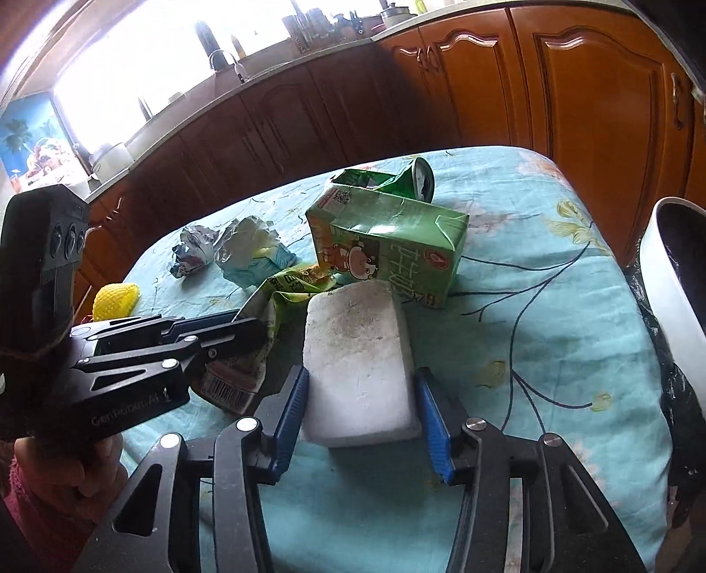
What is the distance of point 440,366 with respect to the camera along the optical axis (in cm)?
12.8

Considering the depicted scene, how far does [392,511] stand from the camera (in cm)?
9.0

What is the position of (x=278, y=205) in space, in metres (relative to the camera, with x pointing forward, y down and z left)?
(0.332, -0.127, 0.104)

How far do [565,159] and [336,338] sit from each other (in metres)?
0.747

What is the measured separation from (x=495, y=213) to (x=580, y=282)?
9.0 centimetres

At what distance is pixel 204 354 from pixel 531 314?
6.81 inches

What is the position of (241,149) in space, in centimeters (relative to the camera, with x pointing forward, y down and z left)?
(112.1, -77.0, 58.6)

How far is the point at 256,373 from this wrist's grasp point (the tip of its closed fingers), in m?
0.064

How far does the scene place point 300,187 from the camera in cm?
35.0

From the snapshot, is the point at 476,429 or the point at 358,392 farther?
the point at 358,392

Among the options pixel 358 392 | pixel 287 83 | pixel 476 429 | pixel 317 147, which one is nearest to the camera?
pixel 476 429

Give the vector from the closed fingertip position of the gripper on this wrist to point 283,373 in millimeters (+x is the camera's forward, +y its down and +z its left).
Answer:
(29, 8, 47)

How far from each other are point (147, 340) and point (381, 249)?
15.6cm

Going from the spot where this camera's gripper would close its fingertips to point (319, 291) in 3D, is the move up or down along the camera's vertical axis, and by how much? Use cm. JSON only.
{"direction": "up", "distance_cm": 4.3}

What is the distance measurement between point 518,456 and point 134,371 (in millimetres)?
143

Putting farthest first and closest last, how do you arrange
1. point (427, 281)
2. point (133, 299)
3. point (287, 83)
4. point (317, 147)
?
point (317, 147), point (287, 83), point (133, 299), point (427, 281)

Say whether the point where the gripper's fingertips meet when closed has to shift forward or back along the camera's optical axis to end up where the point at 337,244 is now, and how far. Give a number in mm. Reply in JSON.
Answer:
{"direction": "forward", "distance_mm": 19}

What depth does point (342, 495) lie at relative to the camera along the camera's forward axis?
10.1cm

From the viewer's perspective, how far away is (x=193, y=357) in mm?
106

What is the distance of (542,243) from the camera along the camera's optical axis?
0.150 meters

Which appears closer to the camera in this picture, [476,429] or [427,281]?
[476,429]

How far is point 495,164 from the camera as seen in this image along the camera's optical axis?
0.751 ft

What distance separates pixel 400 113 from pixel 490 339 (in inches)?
57.19

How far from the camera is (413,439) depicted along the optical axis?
0.359ft

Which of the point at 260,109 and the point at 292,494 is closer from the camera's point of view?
the point at 292,494

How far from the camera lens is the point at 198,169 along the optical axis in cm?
110.5

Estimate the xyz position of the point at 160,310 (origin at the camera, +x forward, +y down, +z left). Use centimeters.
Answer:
(27.7, 1.1, 24.8)
